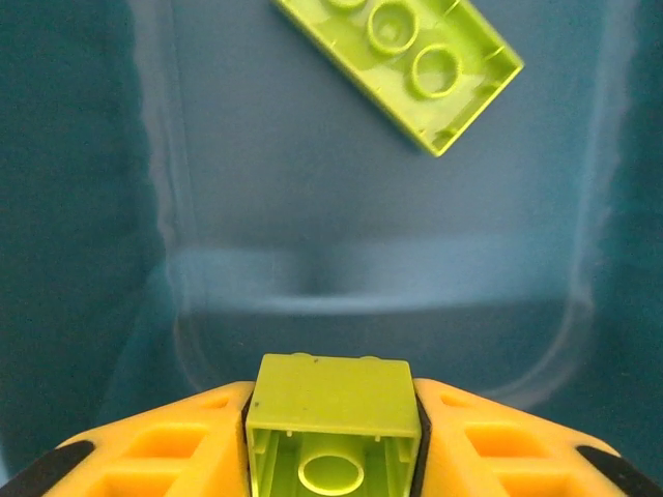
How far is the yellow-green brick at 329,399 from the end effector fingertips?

1.7 centimetres away.

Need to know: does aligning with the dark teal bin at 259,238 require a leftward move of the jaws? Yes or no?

Yes

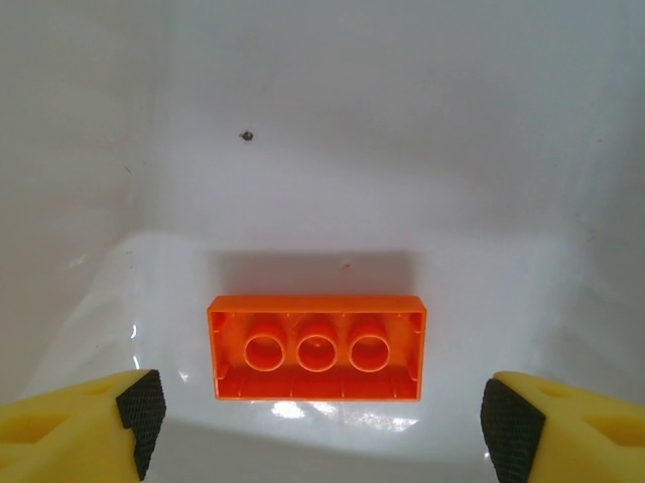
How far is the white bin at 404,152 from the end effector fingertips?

6.8 centimetres away.

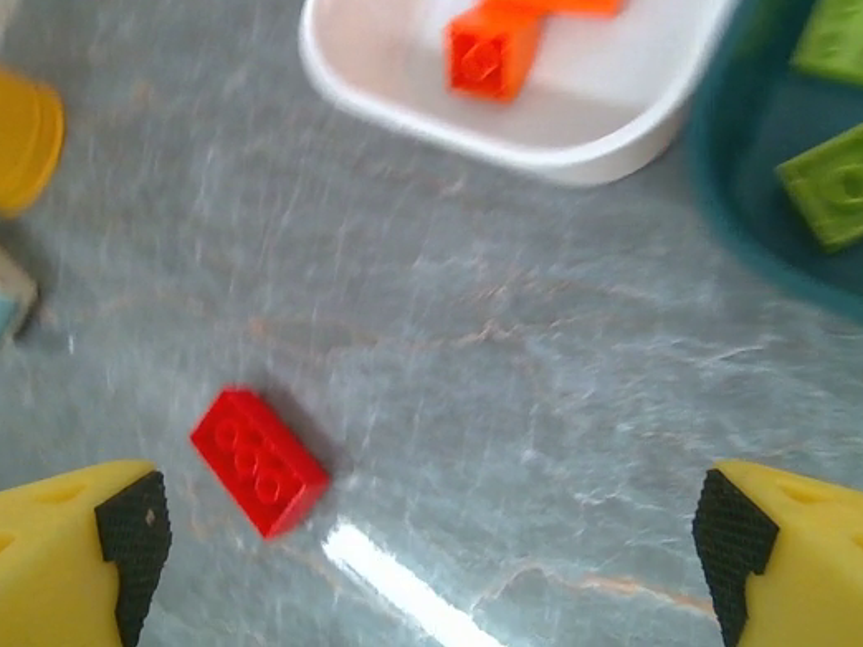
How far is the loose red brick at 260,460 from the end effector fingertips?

21.4 centimetres away.

